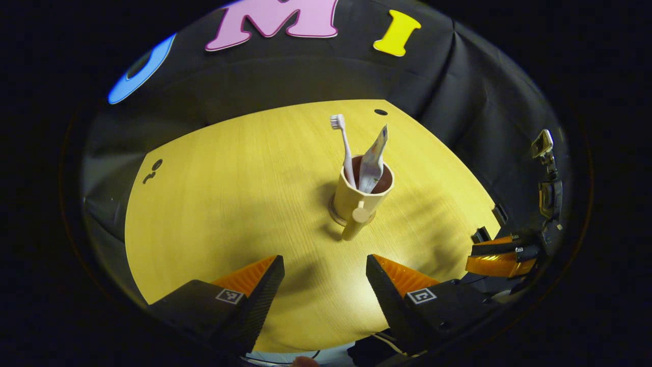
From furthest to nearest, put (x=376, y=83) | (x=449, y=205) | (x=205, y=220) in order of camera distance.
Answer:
(x=376, y=83) > (x=449, y=205) > (x=205, y=220)

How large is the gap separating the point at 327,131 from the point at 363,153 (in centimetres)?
13.1

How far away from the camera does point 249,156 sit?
0.361 m

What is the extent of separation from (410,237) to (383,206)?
89mm

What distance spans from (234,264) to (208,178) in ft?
0.766

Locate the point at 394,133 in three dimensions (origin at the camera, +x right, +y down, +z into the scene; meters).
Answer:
(0.217, -0.197, 0.459)

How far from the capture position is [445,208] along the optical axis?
30.8 cm

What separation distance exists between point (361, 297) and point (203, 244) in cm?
30.0

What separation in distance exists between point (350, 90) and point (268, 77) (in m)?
0.306

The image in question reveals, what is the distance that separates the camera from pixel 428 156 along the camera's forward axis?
0.409 m

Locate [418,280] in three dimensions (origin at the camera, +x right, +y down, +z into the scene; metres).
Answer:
(0.064, 0.073, 0.082)

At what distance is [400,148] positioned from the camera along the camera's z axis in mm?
416

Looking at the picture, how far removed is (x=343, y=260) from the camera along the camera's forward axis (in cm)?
24.1

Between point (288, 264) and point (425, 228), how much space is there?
27.1cm

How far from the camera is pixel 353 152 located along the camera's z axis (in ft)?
1.280

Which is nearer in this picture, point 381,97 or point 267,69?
point 267,69

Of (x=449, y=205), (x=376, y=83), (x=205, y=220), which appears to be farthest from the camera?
(x=376, y=83)

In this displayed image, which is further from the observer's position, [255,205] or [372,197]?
[255,205]

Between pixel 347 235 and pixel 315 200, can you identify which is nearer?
pixel 347 235

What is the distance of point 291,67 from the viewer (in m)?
0.338

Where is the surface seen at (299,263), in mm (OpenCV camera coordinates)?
(-42, 137, 234)

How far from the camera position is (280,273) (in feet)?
0.401

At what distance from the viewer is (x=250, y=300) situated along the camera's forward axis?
0.064 meters
